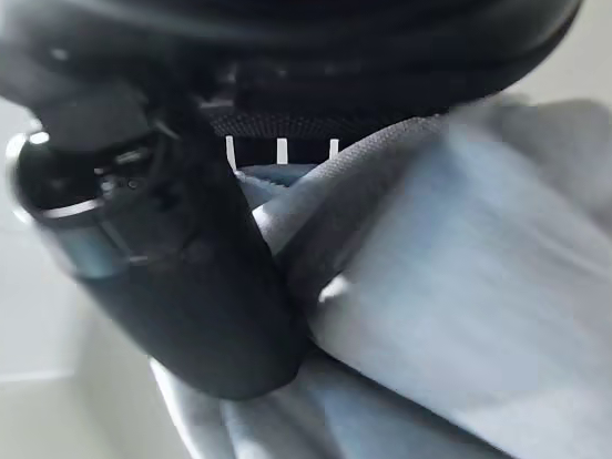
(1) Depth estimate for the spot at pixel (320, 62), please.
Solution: About 67mm.
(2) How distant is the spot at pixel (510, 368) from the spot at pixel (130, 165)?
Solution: Best guess: 86mm.
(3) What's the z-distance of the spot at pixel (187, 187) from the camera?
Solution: I'd say 63mm.
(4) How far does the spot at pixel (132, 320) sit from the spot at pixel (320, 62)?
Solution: Estimated: 68mm.
